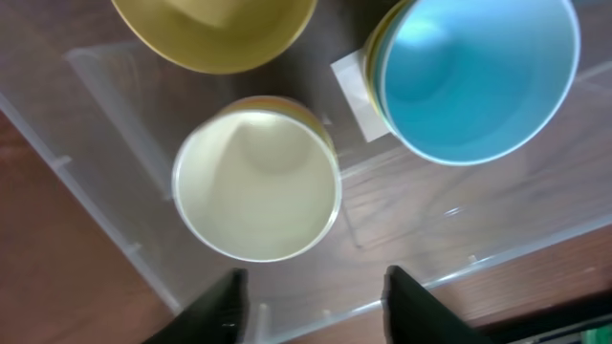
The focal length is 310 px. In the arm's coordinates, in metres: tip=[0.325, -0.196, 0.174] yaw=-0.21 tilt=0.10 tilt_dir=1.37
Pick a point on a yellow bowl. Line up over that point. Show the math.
Yellow bowl: at (220, 37)
Going straight down, the gripper lands at: (307, 137)
Offset right in the picture ≈ -0.062 m
Offset up in the picture ≈ 0.078 m
Picture right, in the arm's axes = (cos(yaw), sin(yaw)) = (cos(-0.21), sin(-0.21)) = (0.978, -0.208)
Picture up, in the arm's axes = (-sin(yaw), cos(yaw)) = (0.208, 0.978)
Move = offset right * picture right + offset up * picture up = -0.062 * (0.978, -0.208) + 0.078 * (0.208, 0.978) = (-0.044, 0.089) m
New position = tip + move = (0.325, -0.196) + (-0.044, 0.089) = (0.281, -0.107) m
Length of the move = sqrt((-0.044)^2 + 0.089^2) = 0.099 m
Lined up before moving (within 0.02 m)? 0.099 >= 0.02, so no
